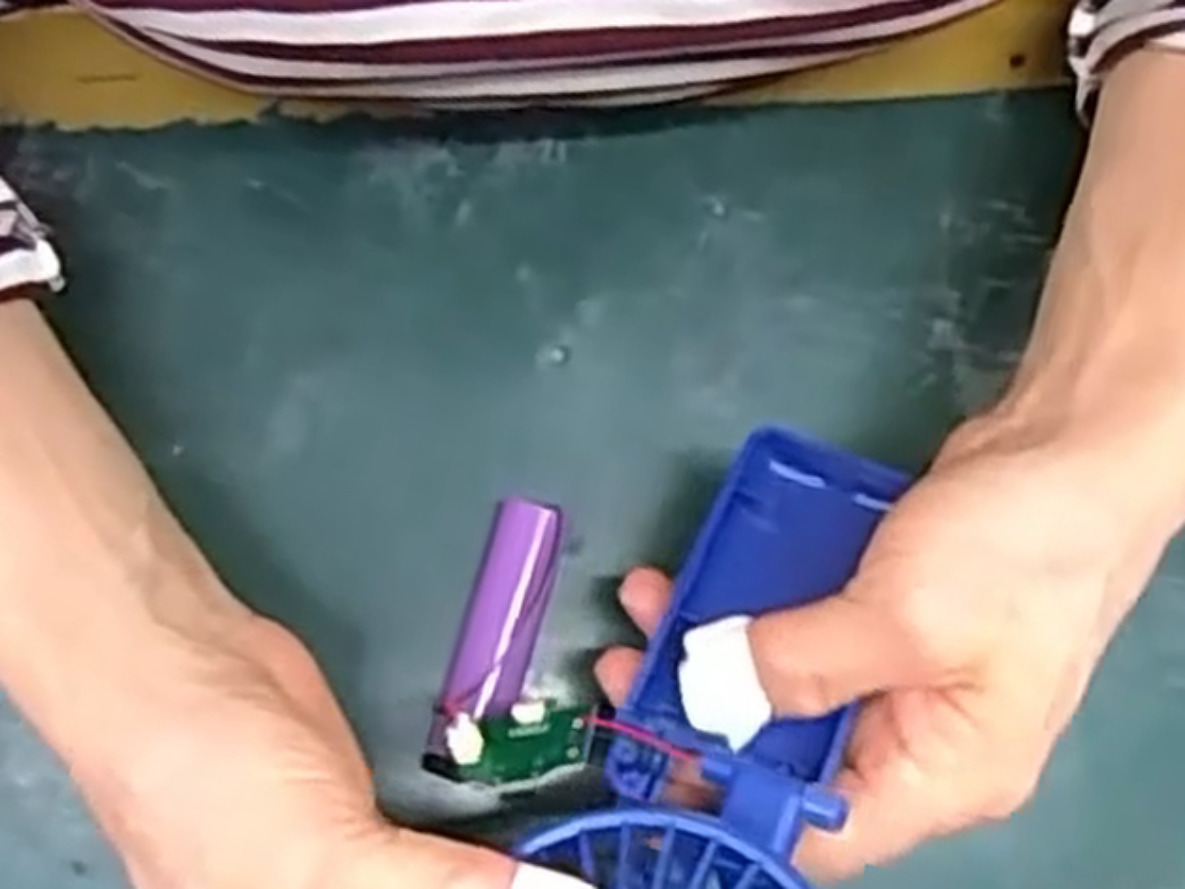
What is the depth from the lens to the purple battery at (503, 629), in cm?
37.1
